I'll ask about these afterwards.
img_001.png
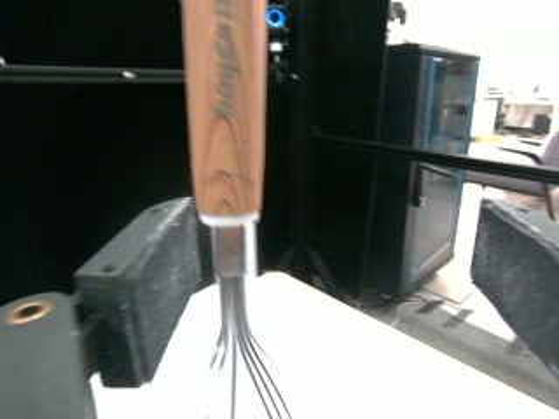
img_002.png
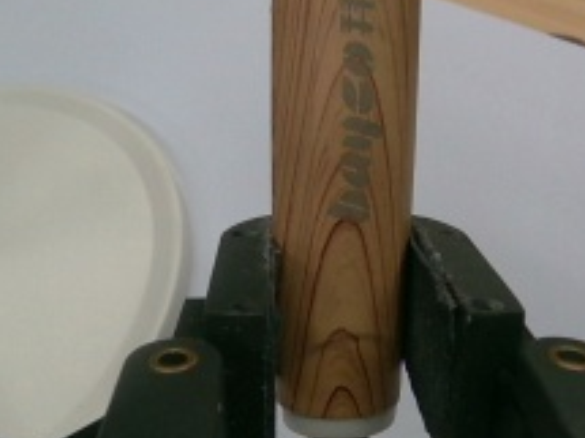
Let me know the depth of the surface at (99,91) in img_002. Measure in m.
0.31
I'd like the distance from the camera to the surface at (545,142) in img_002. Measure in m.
0.26
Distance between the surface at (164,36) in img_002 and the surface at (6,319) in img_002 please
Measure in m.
0.17
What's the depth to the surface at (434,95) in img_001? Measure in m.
1.48
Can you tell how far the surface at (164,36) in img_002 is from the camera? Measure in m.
0.33
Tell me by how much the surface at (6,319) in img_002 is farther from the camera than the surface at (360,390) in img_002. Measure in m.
0.14
